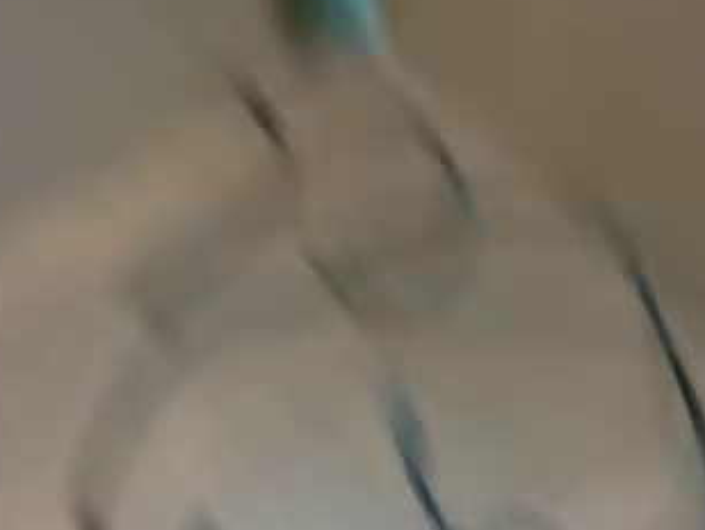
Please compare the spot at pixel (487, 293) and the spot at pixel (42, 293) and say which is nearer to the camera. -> the spot at pixel (487, 293)
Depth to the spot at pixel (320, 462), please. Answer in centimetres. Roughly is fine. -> approximately 36 centimetres
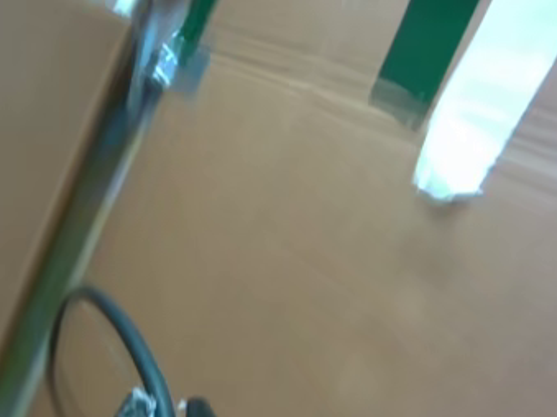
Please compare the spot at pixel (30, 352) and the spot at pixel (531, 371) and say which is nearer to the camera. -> the spot at pixel (531, 371)
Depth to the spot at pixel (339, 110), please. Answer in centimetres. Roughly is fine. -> approximately 40 centimetres
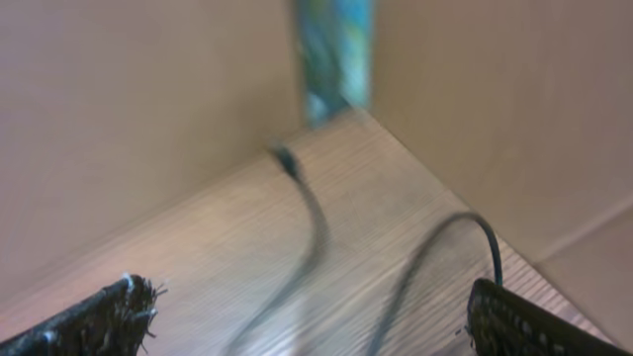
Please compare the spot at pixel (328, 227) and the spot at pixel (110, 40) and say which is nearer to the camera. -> the spot at pixel (110, 40)
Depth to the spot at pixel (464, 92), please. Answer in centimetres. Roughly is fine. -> approximately 23 centimetres
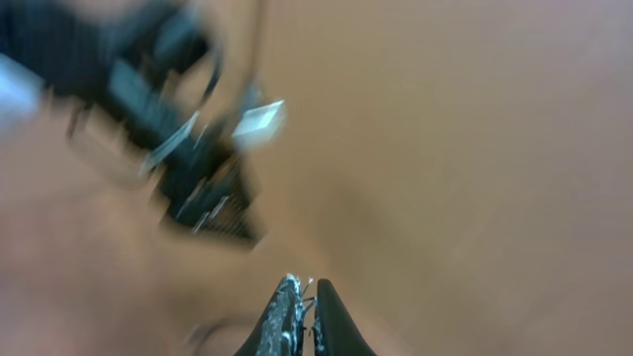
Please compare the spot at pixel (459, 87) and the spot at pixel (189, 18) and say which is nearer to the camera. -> the spot at pixel (189, 18)
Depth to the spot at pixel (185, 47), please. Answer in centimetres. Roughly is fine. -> approximately 28 centimetres
